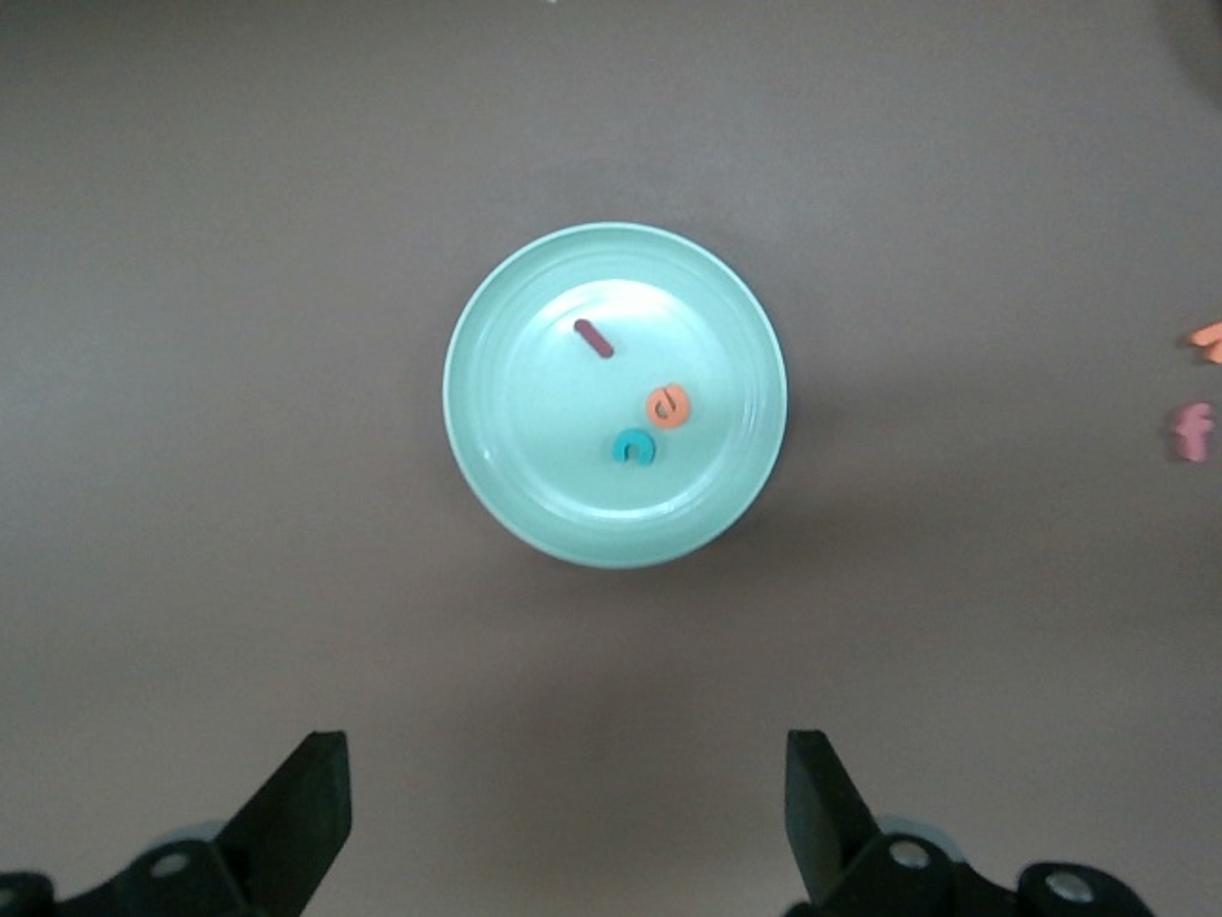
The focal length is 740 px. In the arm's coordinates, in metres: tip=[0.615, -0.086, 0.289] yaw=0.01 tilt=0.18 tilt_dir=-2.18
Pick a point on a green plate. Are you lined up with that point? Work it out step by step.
Green plate: at (539, 470)
Spot straight below the gripper: (650, 458)
Gap right in the image ≈ -0.068 m
Gap up in the image ≈ -0.008 m
Image right, in the arm's axes = (cos(yaw), sin(yaw)) = (cos(0.01), sin(0.01)) = (1.000, 0.010)
Image up, in the arm's axes = (-sin(yaw), cos(yaw)) = (-0.010, 1.000)
Move = gap right · image right + gap up · image up = -0.068 · (1.000, 0.010) + (-0.008) · (-0.010, 1.000) = (-0.068, -0.009) m
New position = tip + move = (0.615, -0.086) + (-0.068, -0.009) = (0.547, -0.095) m
Distance to move = √((-0.068)² + (-0.009)²) = 0.069 m
Lined up (within 0.02 m)? 0.069 ≥ 0.02, so no
